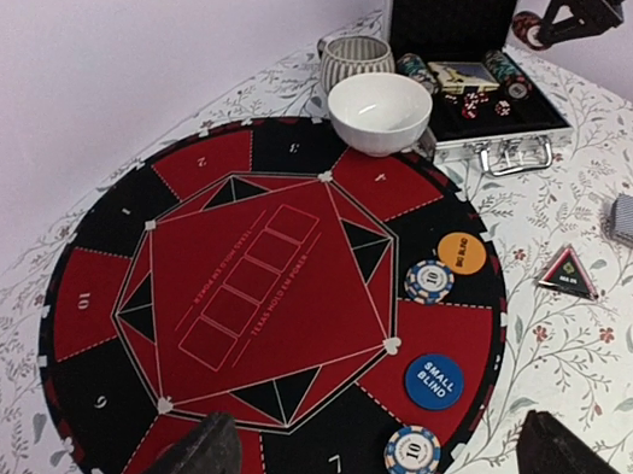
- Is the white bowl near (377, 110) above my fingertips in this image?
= yes
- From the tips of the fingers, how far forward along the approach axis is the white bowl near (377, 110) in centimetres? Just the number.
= 43.3
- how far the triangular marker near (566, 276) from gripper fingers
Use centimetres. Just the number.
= 34.8
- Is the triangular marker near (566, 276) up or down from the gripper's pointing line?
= down
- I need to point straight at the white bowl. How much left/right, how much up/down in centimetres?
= 0.3 to the left, then 0.8 up
